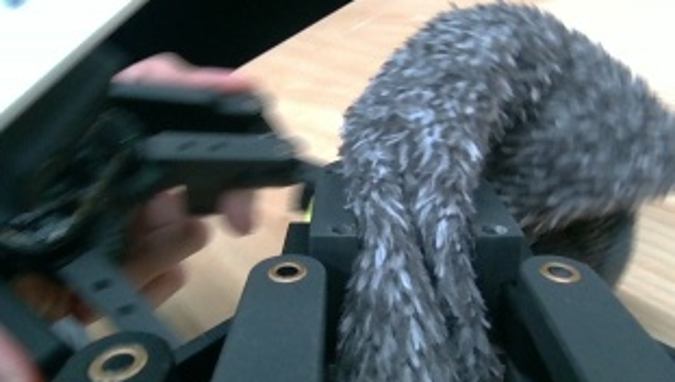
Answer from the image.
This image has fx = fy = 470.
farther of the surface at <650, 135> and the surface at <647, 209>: surface at <647, 209>
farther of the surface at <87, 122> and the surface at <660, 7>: surface at <660, 7>
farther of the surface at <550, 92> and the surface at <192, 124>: surface at <192, 124>
